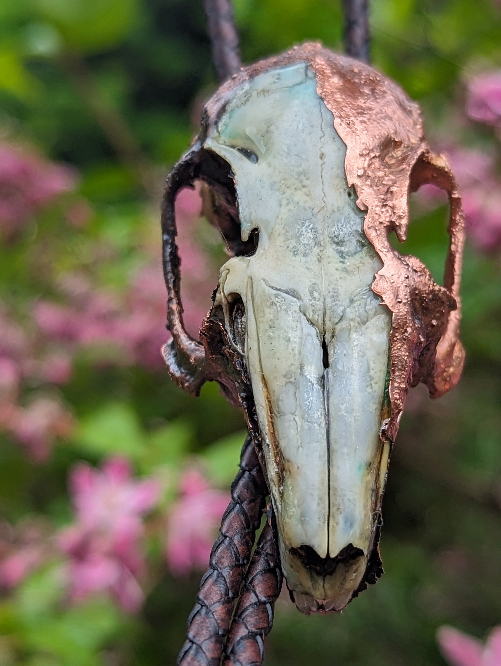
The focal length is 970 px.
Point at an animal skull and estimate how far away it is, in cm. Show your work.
Location: (318, 296)
Opposite edges: (306, 48), (334, 607)
Span in pixels = √((334 − 306)² + (607 − 48)²) = 560 px
Real span ≈ 6.0 cm
Distance from the camera = focal length × real span / span in pixels = 970 × 6.0 / 560 = 10.4 cm
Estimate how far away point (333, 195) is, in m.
0.105
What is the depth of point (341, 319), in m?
0.100
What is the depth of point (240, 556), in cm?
10.6
